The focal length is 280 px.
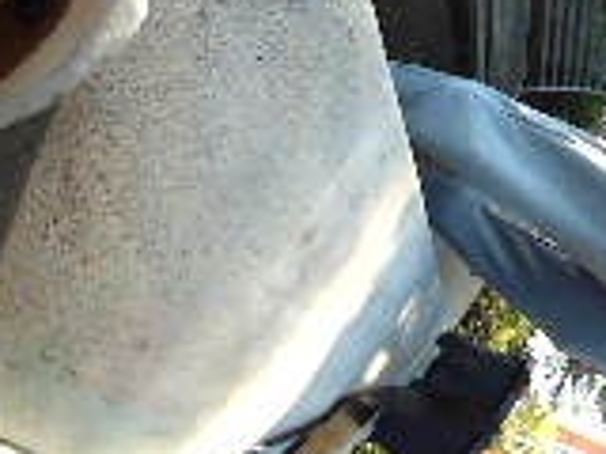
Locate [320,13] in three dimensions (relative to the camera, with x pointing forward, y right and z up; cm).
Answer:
(13.1, 0.4, 11.7)

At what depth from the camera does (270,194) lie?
0.582 feet

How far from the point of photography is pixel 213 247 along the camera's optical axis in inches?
6.70

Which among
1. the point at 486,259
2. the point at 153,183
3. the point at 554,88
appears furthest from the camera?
the point at 554,88

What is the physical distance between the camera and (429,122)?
1.219 feet

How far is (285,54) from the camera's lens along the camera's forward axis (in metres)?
0.134

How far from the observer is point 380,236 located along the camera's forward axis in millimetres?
290

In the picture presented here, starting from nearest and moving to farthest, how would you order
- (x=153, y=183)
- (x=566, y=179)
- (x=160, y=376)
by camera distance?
(x=153, y=183)
(x=160, y=376)
(x=566, y=179)

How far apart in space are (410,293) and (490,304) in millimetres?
3899

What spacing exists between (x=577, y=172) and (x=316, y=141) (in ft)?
1.017

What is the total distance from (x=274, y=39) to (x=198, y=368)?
227mm

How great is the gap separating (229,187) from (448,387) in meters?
0.835

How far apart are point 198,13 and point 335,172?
135 mm

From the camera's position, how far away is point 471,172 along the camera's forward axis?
33.4 cm

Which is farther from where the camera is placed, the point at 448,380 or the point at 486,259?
the point at 448,380

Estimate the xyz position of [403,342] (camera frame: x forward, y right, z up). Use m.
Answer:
(0.552, 0.189, -0.242)

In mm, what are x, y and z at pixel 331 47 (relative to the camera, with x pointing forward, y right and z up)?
(147, 13, 105)

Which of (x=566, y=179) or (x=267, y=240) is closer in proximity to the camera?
(x=267, y=240)

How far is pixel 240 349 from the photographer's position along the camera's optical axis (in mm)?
230

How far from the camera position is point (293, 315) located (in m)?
0.254

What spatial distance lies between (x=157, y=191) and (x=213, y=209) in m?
0.033

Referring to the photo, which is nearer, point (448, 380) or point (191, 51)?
point (191, 51)

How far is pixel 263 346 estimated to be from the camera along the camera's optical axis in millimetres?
248
